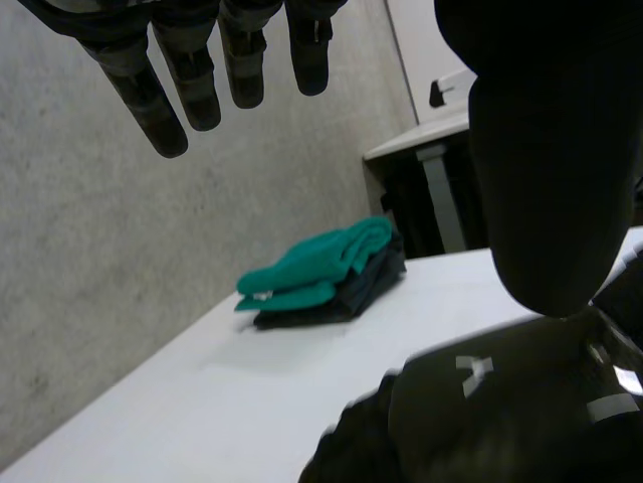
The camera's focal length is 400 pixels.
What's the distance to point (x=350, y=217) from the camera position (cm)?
145.7 centimetres

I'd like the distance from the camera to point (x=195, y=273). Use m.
0.816 metres

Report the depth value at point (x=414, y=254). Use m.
1.773 metres

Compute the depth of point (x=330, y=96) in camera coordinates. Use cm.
147.6 centimetres

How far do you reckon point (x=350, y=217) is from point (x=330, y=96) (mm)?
464 millimetres

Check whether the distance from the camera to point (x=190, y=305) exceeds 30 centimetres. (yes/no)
yes

